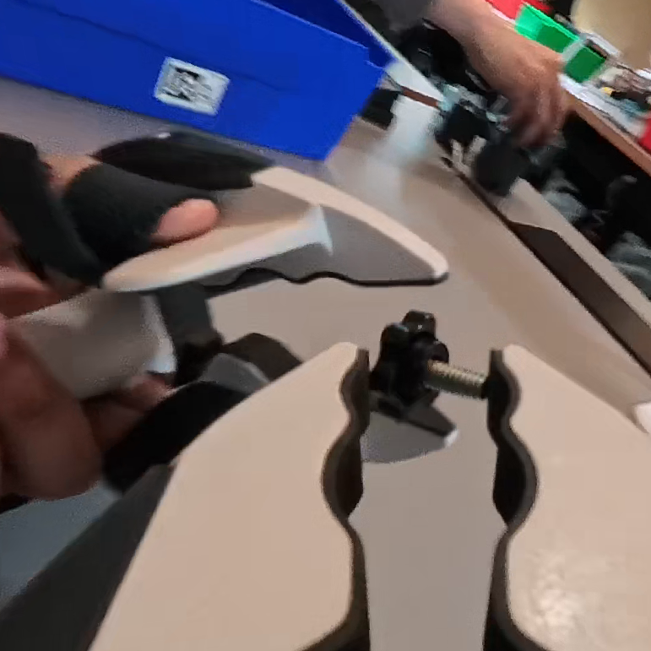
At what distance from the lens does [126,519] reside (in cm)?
8.9

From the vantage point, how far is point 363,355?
0.415 feet

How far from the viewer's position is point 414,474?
336 millimetres

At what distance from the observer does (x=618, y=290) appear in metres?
0.734

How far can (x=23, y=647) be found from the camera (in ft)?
0.238

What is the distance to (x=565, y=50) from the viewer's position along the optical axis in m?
2.176

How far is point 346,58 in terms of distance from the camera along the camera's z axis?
52.2cm

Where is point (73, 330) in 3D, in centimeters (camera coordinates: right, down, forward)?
(-6.1, 0.3, 18.4)

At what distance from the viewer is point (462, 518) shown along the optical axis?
0.326m

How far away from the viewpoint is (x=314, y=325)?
1.317 feet
